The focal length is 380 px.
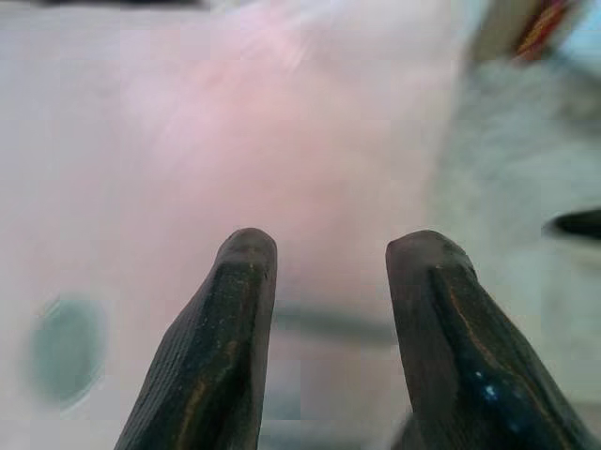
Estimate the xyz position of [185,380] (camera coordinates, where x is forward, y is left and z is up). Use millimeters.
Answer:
(55, 17, -23)

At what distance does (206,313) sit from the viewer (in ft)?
0.207

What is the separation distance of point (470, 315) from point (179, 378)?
1.83 inches

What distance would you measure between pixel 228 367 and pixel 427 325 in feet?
0.118

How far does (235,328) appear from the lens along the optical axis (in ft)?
0.201

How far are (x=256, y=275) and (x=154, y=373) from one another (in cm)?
2.4

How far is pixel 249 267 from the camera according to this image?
7.4cm

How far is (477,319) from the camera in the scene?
0.201 ft

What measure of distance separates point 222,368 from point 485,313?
0.140 ft

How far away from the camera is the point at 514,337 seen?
2.33 inches

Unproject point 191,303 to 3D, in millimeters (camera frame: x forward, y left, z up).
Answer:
(67, 20, -14)

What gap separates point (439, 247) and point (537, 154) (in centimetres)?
90.5

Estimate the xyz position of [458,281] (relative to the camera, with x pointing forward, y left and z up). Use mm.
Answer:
(69, -28, -11)

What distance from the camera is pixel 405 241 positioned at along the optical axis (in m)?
0.091

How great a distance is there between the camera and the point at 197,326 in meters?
0.061

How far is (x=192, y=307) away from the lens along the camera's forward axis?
65mm

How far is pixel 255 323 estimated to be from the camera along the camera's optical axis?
0.212 ft
